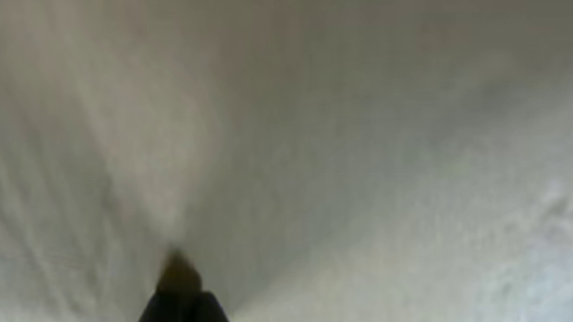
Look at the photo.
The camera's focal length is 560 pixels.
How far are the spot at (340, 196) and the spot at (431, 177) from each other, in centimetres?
3.6cm.

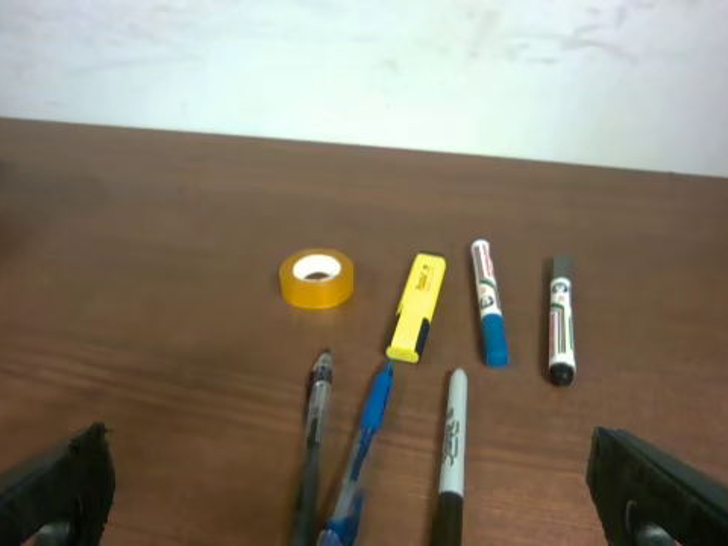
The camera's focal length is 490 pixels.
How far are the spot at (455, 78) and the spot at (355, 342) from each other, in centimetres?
36.0cm.

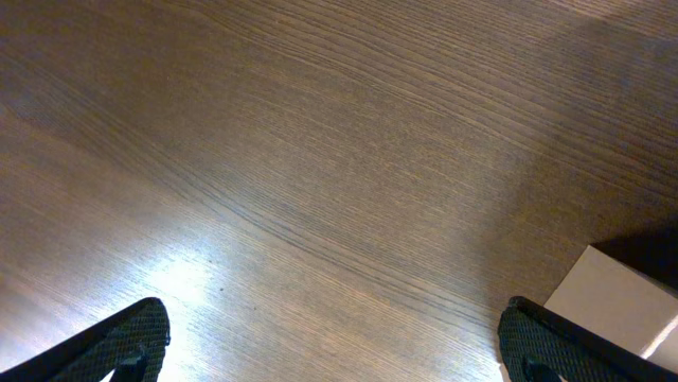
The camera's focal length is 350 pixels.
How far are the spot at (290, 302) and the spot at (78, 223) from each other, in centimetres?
26.9cm.

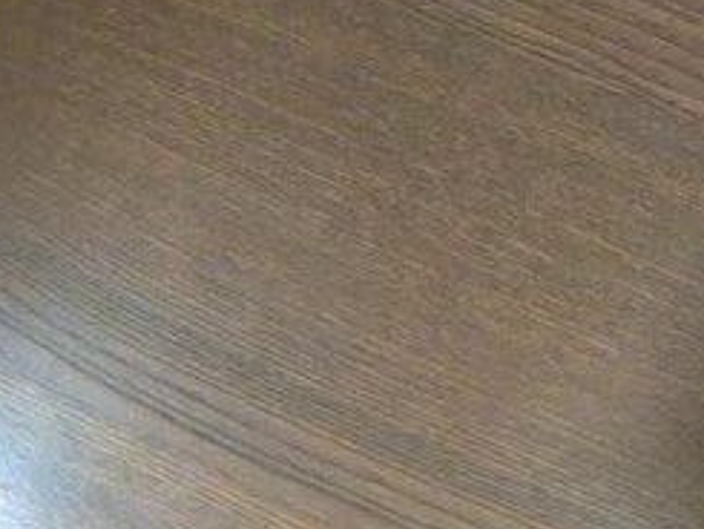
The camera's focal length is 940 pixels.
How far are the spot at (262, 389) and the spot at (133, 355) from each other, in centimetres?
5.0cm.

